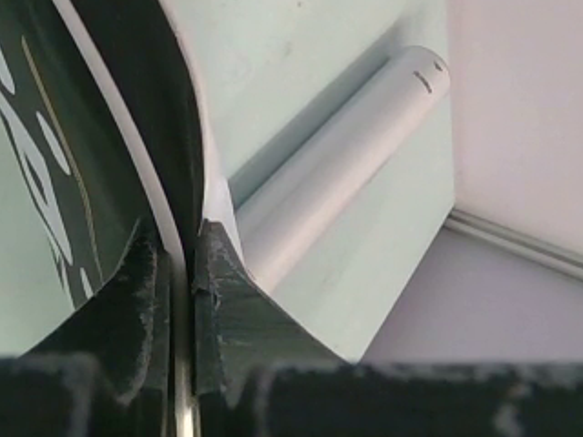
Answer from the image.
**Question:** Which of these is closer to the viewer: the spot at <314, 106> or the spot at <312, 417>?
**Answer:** The spot at <312, 417>

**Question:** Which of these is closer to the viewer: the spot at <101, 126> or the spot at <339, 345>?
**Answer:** The spot at <101, 126>

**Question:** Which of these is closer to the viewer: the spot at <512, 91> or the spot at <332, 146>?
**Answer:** The spot at <332, 146>

